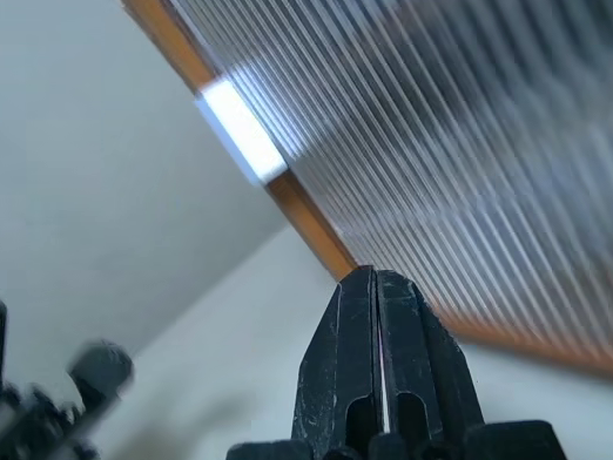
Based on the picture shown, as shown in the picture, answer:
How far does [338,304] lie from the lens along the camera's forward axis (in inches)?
3.54

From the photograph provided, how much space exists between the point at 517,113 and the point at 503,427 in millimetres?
100

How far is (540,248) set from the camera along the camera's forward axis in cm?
15.0

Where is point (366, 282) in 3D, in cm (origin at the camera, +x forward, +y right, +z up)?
(9.5, 1.3, -1.1)

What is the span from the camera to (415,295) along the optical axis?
8.9cm

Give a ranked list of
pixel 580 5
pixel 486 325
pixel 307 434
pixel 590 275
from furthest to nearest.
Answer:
pixel 486 325 > pixel 590 275 > pixel 580 5 > pixel 307 434

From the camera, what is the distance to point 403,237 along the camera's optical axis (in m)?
0.210

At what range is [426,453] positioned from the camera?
2.29 inches

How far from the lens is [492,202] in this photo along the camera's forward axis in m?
0.156

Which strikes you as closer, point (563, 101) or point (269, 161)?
point (563, 101)

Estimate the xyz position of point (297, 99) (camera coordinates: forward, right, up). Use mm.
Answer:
(212, -4, 59)

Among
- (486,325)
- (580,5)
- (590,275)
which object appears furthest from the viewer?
(486,325)

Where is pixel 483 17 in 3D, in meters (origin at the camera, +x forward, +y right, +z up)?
(0.123, 0.047, 0.057)

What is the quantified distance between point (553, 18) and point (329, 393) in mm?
103

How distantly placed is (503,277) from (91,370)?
205mm

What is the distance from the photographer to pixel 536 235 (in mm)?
149

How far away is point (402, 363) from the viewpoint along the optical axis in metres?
0.073

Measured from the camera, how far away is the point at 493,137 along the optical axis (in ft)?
0.462

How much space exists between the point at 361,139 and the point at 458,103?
0.178ft

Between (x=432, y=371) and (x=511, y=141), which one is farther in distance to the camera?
(x=511, y=141)

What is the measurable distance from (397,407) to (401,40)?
120 millimetres

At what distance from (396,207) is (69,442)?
0.212 m

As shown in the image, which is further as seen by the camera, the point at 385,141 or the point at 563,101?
the point at 385,141
